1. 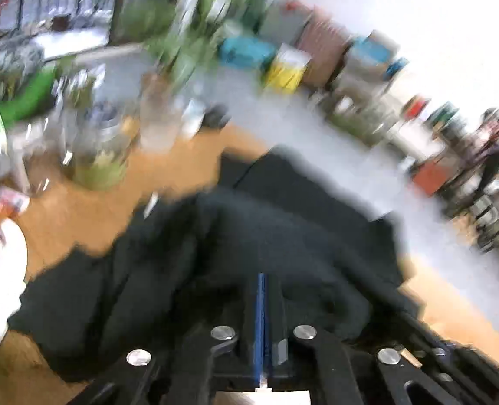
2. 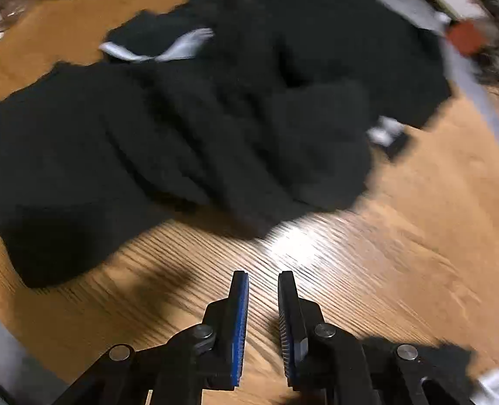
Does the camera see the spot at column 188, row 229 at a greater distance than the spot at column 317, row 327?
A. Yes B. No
A.
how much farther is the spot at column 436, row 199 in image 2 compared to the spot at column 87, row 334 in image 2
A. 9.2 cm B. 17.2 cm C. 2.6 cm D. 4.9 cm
A.
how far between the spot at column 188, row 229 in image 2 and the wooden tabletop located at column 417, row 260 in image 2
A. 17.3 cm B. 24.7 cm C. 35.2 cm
B.
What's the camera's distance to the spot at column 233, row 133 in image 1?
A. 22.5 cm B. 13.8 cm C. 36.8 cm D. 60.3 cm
D.
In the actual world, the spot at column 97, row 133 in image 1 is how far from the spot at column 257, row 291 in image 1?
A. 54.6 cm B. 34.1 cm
B.
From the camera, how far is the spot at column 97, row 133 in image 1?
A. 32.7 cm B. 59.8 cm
A.
